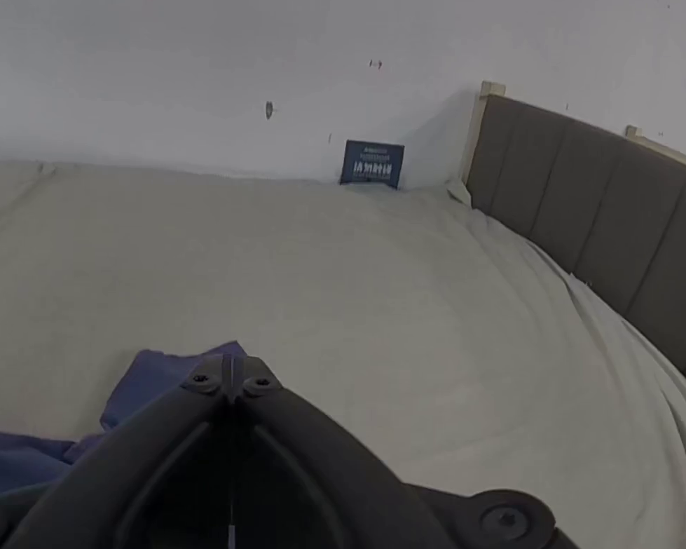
Q: What is the distance between the camera and pixel (279,478), in mm?
A: 79 millimeters
Q: Can you tell if pixel (60,327) is more than 700 millimeters away from the camera?
A: No
Q: How far away from the viewer does pixel (209,121) sit, in mm?
A: 917 millimeters
Q: How far is pixel (235,156) from where the picture was taken, in mm?
A: 986 millimeters
Q: how far away is pixel (269,59) from the camera in this shot
(in mm)
A: 878 millimeters
